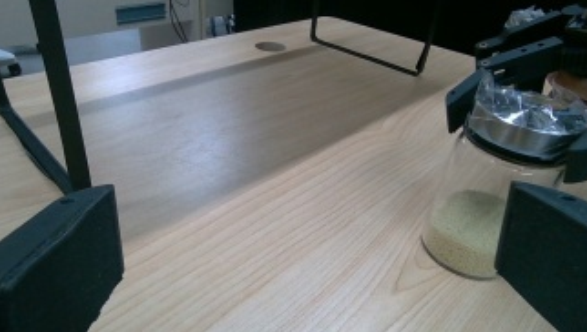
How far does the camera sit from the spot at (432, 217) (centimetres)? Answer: 29.2
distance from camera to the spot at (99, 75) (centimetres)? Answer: 51.6
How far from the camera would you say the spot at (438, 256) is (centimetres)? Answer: 28.9
